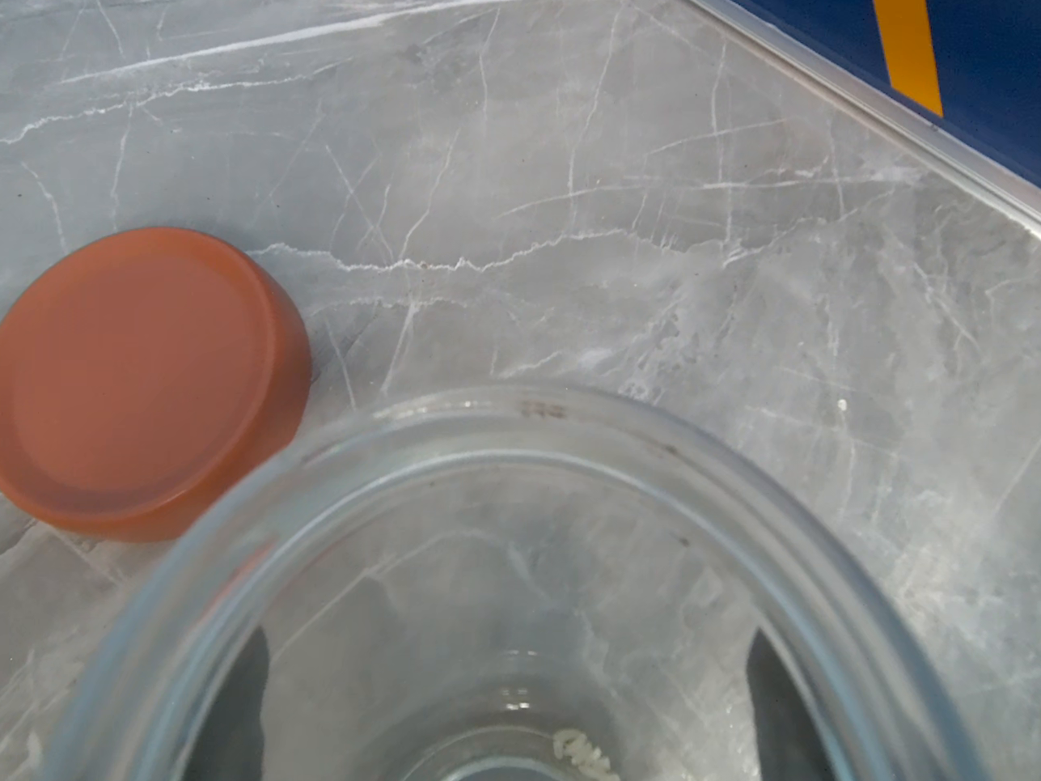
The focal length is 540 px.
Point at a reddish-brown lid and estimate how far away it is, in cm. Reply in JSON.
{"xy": [145, 362], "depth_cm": 15.1}
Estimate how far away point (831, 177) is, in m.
0.194
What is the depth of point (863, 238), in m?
0.186
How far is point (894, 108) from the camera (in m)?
0.266
